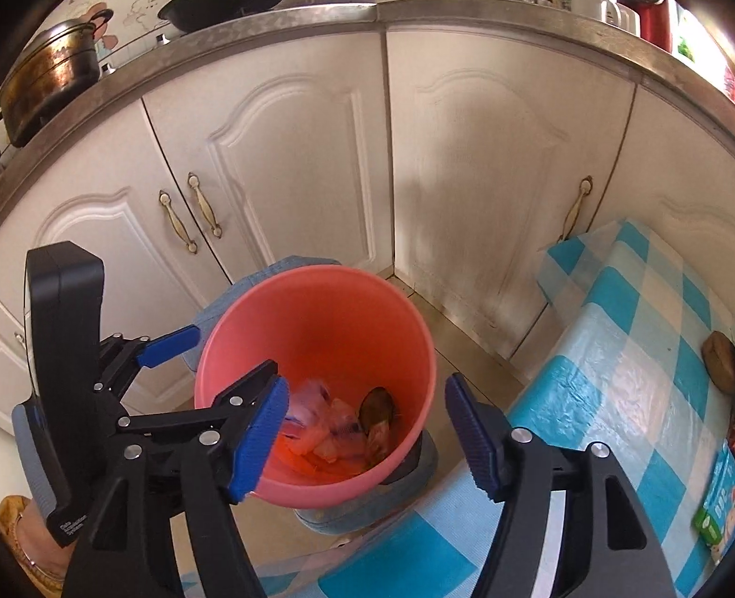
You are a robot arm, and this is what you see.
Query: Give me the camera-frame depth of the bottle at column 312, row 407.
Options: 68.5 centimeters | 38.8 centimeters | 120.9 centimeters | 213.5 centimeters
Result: 38.8 centimeters
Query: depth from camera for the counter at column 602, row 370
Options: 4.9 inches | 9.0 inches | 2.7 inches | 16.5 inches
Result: 4.9 inches
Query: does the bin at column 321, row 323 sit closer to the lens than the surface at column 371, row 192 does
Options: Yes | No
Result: Yes
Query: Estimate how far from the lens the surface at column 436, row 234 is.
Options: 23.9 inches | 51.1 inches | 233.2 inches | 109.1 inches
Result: 23.9 inches
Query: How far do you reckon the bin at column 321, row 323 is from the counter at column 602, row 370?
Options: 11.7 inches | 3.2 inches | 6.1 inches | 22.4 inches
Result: 11.7 inches
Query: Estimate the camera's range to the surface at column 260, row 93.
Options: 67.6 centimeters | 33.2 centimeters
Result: 33.2 centimeters
